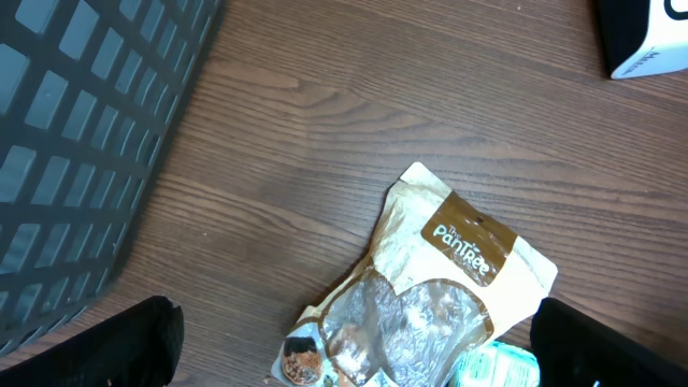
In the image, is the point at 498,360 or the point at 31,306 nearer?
the point at 31,306

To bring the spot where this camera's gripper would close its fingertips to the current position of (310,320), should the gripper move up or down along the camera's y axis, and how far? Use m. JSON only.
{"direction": "down", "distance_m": 0.073}

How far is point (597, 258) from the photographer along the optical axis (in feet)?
1.070

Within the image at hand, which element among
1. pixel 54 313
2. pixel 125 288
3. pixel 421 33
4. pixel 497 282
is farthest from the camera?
pixel 421 33

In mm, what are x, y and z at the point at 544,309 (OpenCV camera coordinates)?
(51, 29, 88)

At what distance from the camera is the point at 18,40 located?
13.6cm

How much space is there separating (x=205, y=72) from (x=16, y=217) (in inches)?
8.50

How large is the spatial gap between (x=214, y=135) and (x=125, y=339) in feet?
0.918

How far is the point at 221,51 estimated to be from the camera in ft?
1.110

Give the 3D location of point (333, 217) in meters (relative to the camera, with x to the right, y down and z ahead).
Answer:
(-0.011, 0.021, 0.323)

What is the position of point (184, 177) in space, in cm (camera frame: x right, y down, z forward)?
(-14.9, -1.6, 32.3)

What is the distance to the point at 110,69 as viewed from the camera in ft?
0.627

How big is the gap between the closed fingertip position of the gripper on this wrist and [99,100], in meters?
0.186

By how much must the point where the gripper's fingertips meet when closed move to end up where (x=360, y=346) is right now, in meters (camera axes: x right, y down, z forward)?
(0.014, 0.091, 0.189)

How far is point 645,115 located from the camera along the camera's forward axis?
13.53 inches

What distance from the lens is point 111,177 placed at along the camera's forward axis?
228 mm

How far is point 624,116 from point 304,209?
32.8 centimetres

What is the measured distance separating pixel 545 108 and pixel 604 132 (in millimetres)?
63

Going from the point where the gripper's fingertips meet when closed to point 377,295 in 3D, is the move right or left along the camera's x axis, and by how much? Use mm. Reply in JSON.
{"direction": "right", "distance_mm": 27}

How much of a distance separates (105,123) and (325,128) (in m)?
0.179

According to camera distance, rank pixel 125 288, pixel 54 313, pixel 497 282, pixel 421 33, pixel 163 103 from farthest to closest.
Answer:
pixel 421 33
pixel 125 288
pixel 497 282
pixel 163 103
pixel 54 313

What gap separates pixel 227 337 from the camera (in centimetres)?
30.9

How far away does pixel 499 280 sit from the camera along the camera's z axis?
0.284 m

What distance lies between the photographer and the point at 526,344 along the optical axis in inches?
12.42

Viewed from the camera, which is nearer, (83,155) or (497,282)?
(83,155)

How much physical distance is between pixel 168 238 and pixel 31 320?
124 millimetres

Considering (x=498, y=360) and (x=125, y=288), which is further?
(x=125, y=288)
